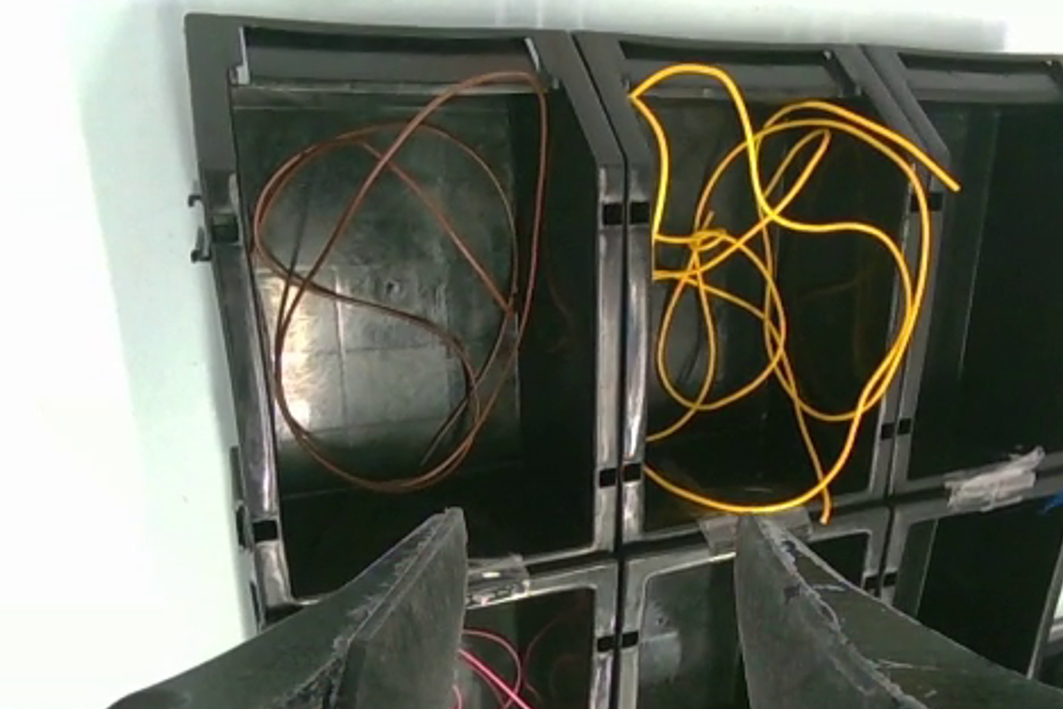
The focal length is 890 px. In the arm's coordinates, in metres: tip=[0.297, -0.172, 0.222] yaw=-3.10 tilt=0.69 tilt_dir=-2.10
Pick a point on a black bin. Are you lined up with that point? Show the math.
Black bin: at (375, 380)
Spot straight below the gripper: (375, 311)
Gap right in the picture ≈ -0.002 m
Gap up in the picture ≈ -0.027 m
Picture right, in the arm's axes = (cos(yaw), sin(yaw)) = (cos(-3.10), sin(-3.10)) = (-0.999, -0.042)
Picture up, in the arm's axes = (-sin(yaw), cos(yaw)) = (0.042, -0.999)
Move = gap right × picture right + gap up × picture up = -0.002 × (-0.999, -0.042) + (-0.027) × (0.042, -0.999) = (0.001, 0.027) m
Goal = tip + move = (0.297, -0.172) + (0.001, 0.027) = (0.298, -0.145) m
Distance to move = √(0.001² + 0.027²) = 0.027 m
Lined up (within 0.02 m)? 0.027 ≥ 0.02, so no
